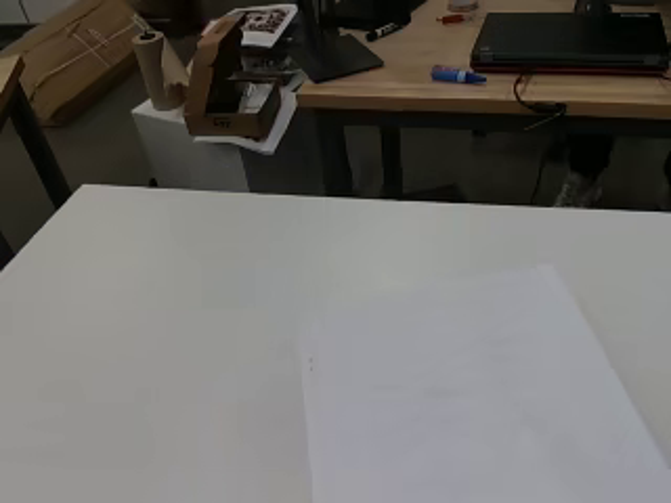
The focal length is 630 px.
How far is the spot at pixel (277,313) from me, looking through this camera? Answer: 26.2 inches
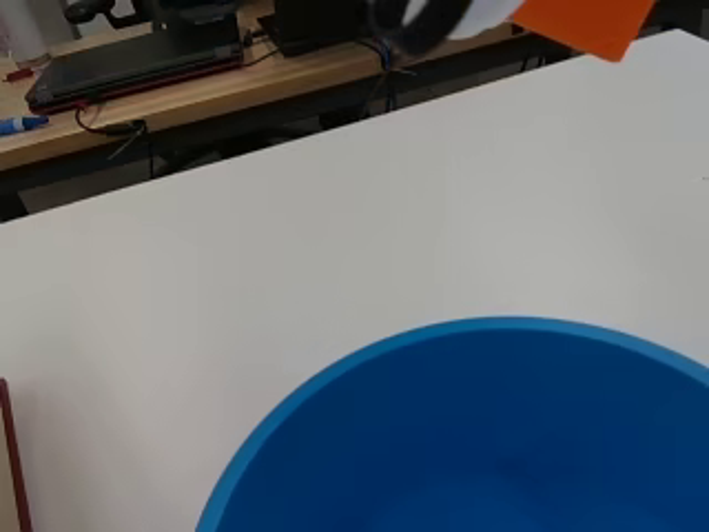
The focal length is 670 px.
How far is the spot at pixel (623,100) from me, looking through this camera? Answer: 21.9 inches
